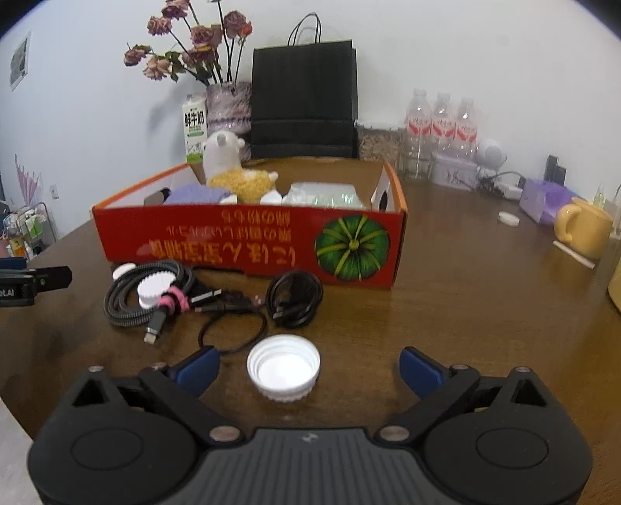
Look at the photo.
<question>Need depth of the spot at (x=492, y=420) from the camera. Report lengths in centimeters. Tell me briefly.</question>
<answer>The spot at (x=492, y=420) is at a depth of 5.4 cm.</answer>
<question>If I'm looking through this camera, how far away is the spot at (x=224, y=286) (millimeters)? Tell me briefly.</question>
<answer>In camera coordinates, the spot at (x=224, y=286) has a depth of 252 mm.</answer>
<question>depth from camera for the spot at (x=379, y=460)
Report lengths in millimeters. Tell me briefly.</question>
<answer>The spot at (x=379, y=460) is at a depth of 48 mm.</answer>
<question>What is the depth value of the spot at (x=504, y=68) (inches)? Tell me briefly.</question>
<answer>The range from the camera to the spot at (x=504, y=68) is 18.4 in.</answer>
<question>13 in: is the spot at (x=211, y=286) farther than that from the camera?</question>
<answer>No</answer>
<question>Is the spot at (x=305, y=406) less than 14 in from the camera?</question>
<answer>Yes</answer>
